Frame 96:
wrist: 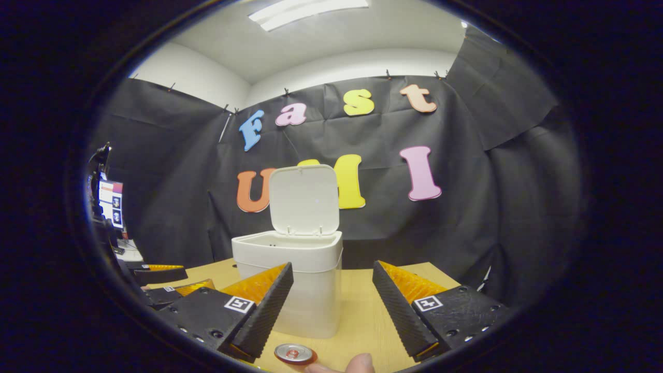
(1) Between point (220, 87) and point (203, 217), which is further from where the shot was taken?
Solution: point (220, 87)
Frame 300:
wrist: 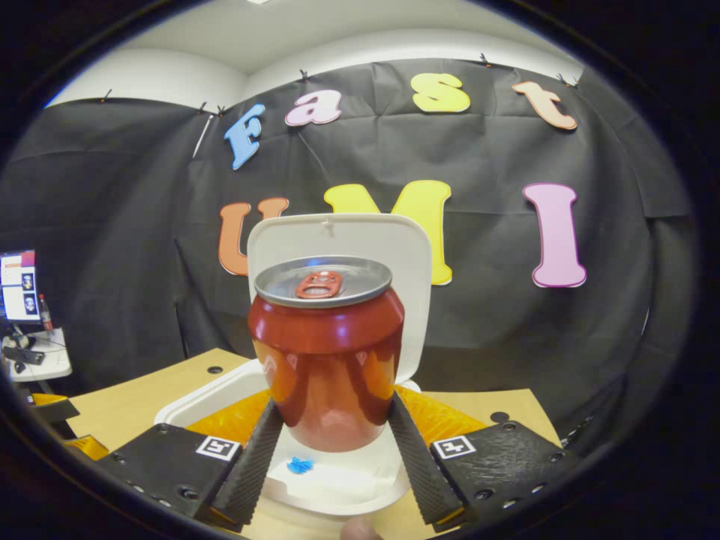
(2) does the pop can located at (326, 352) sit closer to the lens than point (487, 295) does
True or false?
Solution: true
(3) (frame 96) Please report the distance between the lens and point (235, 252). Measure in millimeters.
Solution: 243 millimetres
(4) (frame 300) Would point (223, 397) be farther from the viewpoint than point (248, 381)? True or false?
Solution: false
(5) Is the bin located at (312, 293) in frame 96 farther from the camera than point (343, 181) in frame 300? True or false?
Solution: false
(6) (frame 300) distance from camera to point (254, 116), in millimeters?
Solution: 792 millimetres
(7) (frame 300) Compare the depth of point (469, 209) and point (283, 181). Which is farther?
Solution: point (283, 181)
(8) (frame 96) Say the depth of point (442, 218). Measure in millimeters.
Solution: 646 millimetres
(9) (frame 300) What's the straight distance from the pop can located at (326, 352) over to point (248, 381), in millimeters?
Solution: 225 millimetres
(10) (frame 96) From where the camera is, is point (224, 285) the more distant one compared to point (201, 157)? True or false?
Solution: false
